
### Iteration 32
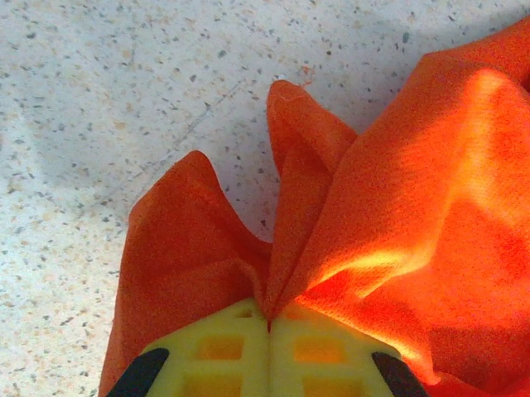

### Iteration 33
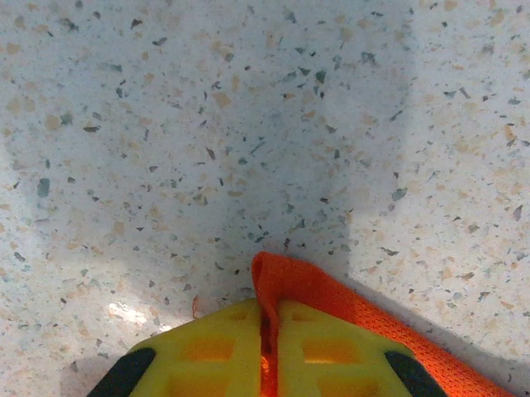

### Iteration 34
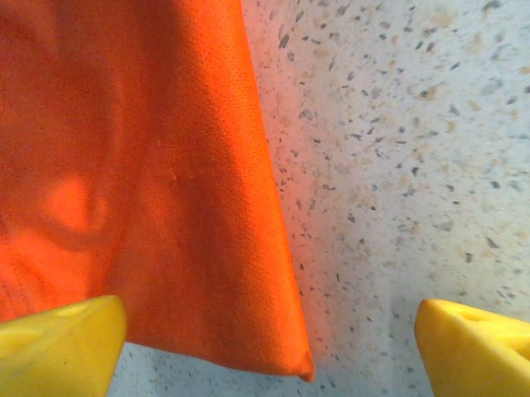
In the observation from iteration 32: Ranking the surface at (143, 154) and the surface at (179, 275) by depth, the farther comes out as the surface at (143, 154).
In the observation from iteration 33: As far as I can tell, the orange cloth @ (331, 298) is 89 mm from the camera.
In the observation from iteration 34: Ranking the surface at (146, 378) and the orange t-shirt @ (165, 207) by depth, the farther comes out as the surface at (146, 378).
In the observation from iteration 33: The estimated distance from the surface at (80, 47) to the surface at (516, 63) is 106 mm.
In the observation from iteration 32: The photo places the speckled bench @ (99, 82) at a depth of 156 mm.
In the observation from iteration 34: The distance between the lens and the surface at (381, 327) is 116 mm.
